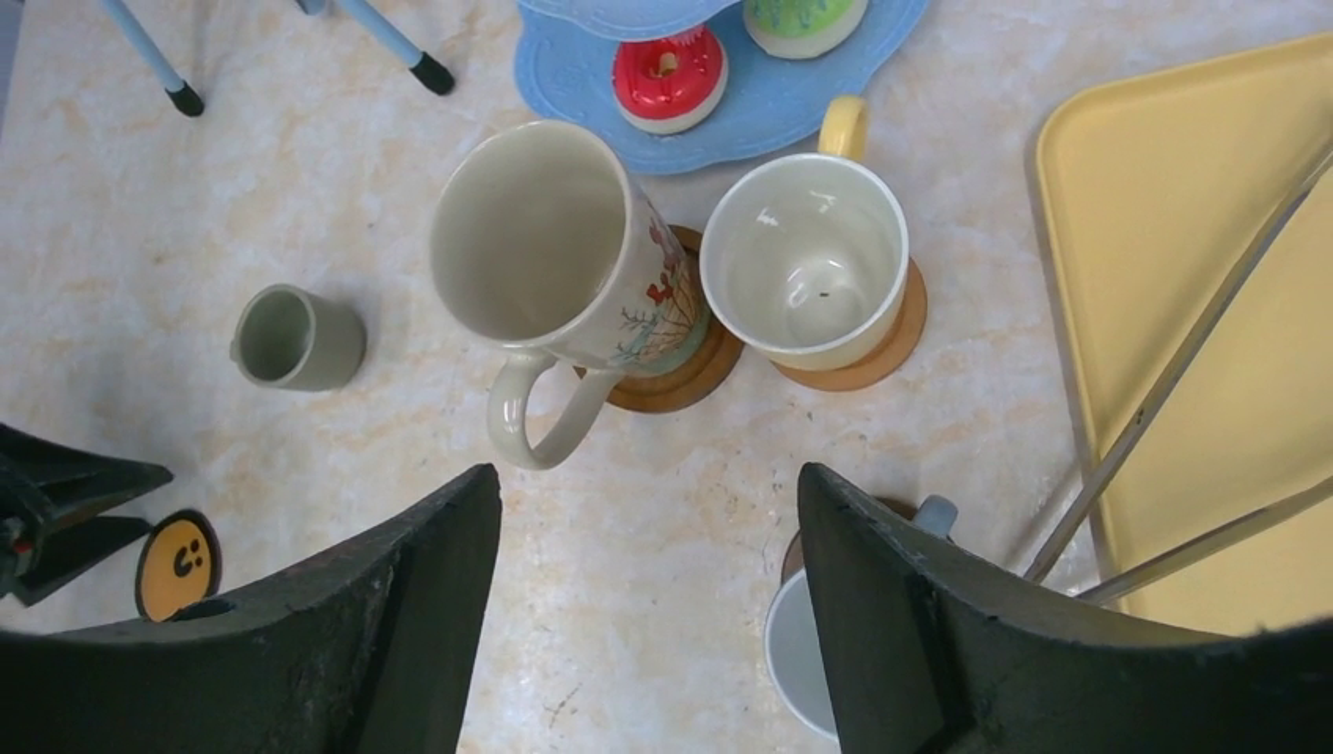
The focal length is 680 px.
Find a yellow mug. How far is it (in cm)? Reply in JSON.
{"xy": [805, 259], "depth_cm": 36.9}
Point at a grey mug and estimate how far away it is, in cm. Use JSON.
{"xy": [802, 652], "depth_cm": 26.2}
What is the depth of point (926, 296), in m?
0.35
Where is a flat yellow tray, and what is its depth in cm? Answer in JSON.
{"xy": [1164, 236], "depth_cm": 31.8}
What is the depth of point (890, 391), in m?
0.35
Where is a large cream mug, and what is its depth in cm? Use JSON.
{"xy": [543, 252], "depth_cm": 33.5}
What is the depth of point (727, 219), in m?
0.28
